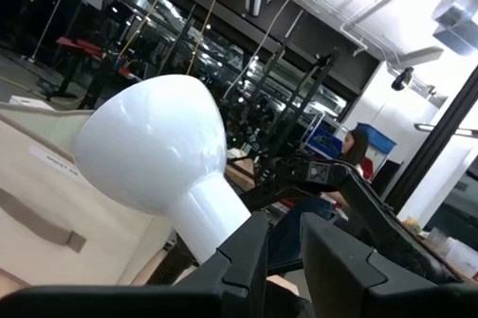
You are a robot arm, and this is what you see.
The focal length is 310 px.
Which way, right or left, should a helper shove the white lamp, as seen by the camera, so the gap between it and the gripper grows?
left
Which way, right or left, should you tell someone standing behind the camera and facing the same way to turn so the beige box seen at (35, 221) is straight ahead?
left
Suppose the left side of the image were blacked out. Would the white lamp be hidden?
yes
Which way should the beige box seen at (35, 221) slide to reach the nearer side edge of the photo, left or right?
left
